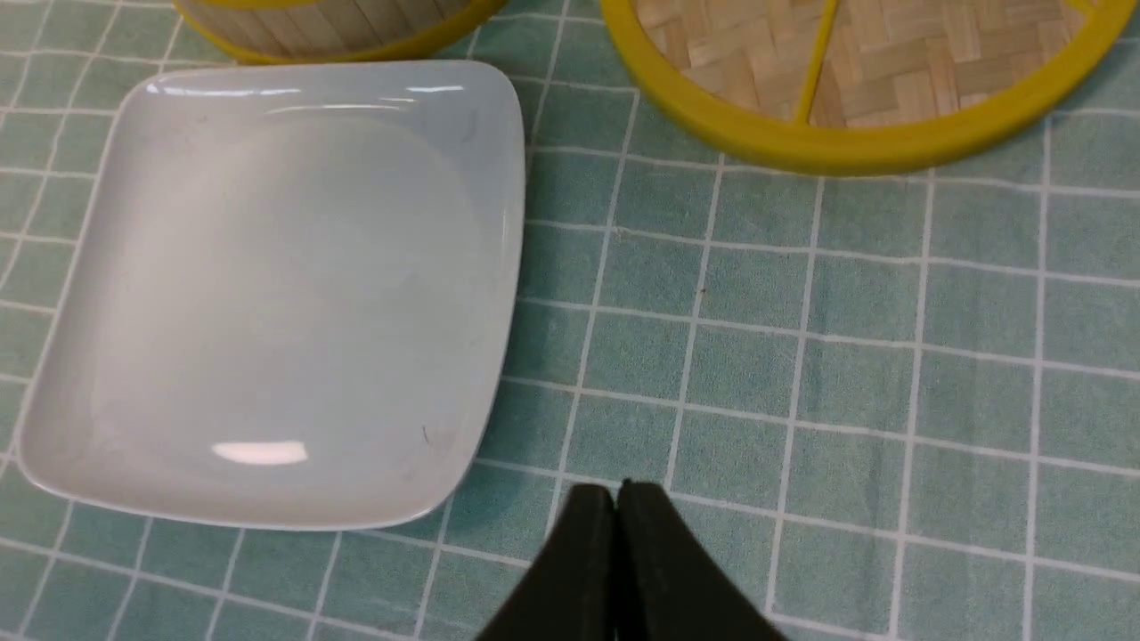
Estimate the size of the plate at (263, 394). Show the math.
True size ≈ 23.9 cm
Edges: (244, 526), (309, 66)
Size in the image = √((309 - 244)² + (526 - 66)²) = 465 px
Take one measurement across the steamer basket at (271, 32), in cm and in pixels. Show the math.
True size ≈ 14.7 cm
Edges: (200, 32), (468, 32)
Size in the image = 468 - 200 = 268 px
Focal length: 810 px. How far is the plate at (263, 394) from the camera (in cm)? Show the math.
Distance = focal length × true size / size in the image = 810 × 23.9 / 465 = 41.6 cm
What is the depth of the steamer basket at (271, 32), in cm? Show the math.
Distance = focal length × true size / size in the image = 810 × 14.7 / 268 = 44.4 cm
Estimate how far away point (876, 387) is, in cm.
34.1
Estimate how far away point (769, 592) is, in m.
0.325
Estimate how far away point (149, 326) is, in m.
0.420
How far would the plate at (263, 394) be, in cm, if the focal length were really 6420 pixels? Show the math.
Distance = focal length × true size / size in the image = 6420 × 23.9 / 465 = 330.0 cm
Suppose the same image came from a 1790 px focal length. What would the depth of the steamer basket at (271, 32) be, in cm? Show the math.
Distance = focal length × true size / size in the image = 1790 × 14.7 / 268 = 98.2 cm
